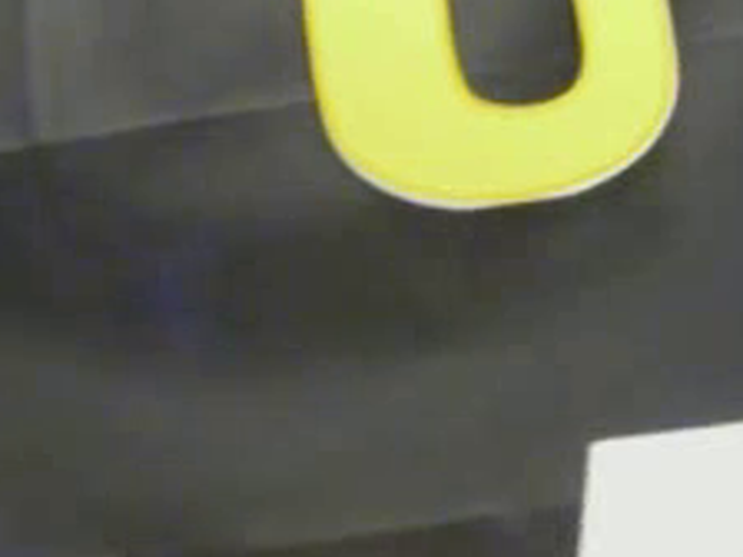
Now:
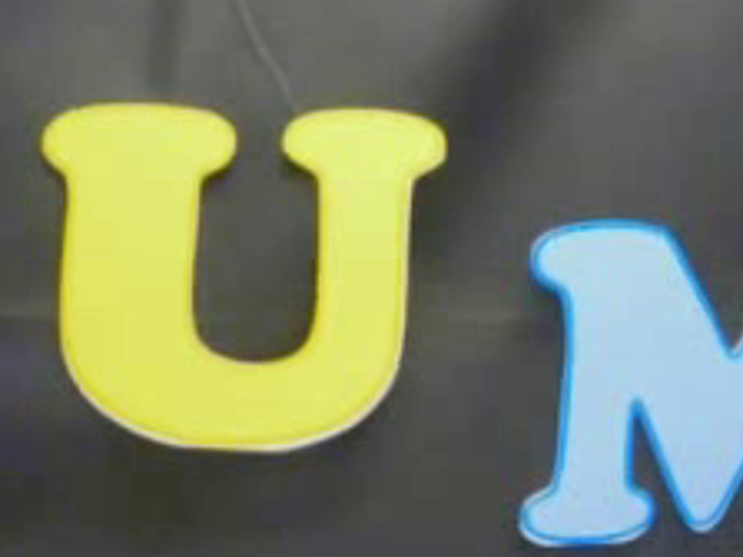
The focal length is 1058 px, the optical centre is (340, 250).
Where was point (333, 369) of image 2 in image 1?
[613, 97]
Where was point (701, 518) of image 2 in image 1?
out of view
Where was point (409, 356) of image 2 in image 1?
[684, 73]
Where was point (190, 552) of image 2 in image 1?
[495, 327]
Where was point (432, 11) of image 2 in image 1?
out of view
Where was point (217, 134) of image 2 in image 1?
out of view
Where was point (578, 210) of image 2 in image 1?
out of view
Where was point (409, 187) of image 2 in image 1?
out of view
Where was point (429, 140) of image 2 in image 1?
out of view
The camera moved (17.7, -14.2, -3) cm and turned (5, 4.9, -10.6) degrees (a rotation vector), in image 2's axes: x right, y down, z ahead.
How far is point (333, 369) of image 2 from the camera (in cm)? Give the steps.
Same point in image 1: (613, 97)
Lens distortion: too large to triangulate
Depth ≈ 89.8 cm
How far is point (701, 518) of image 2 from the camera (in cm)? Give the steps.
Same point in image 1: out of view, so can't triangulate
Depth ≈ 86.9 cm
